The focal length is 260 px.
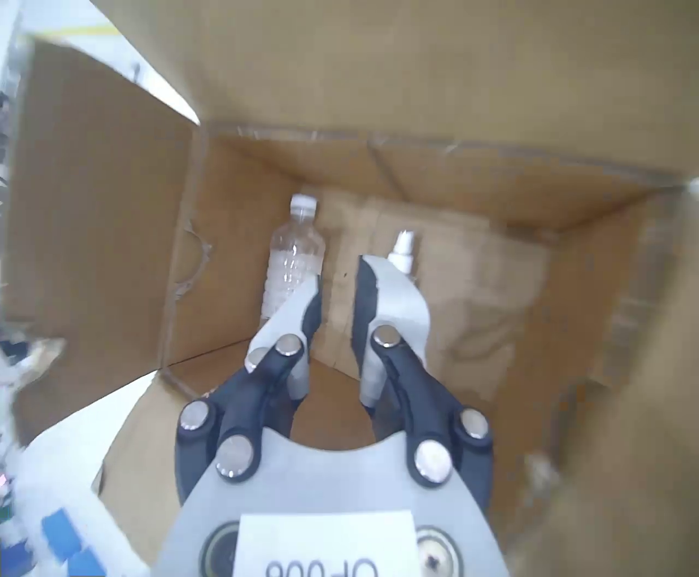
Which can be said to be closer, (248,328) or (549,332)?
(549,332)

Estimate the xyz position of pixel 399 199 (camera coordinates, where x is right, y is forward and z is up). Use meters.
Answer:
(0.059, 0.269, 0.079)

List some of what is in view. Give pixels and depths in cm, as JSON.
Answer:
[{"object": "small spray bottle", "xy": [404, 253], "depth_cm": 26.8}]

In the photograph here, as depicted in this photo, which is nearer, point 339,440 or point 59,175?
point 59,175

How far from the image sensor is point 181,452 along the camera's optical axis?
0.061m

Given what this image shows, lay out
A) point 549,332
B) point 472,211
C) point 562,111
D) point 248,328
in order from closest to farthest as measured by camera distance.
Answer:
1. point 562,111
2. point 549,332
3. point 472,211
4. point 248,328

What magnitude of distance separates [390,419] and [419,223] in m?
0.232

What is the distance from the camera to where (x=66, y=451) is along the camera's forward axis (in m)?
0.557

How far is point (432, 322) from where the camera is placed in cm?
27.5

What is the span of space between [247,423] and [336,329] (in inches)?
10.03

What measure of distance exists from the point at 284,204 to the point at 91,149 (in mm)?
188

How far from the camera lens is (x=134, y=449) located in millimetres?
210

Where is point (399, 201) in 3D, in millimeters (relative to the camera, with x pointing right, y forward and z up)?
(62, 282, 80)

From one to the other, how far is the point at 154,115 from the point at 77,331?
15.0 cm

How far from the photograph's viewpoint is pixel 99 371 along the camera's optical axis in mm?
181

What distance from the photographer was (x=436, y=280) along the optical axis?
0.273 m

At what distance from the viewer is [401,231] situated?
0.927 feet

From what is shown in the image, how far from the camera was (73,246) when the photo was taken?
14.6cm
